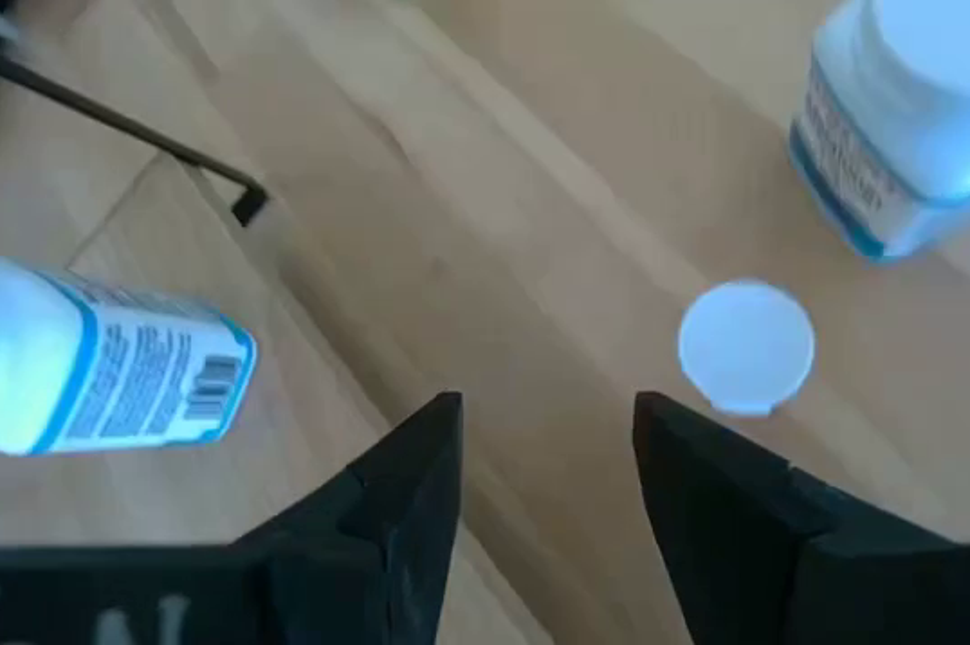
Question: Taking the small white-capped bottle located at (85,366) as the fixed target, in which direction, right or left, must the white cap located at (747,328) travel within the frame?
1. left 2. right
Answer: 1.

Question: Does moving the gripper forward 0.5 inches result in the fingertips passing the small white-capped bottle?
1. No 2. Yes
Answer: 1.

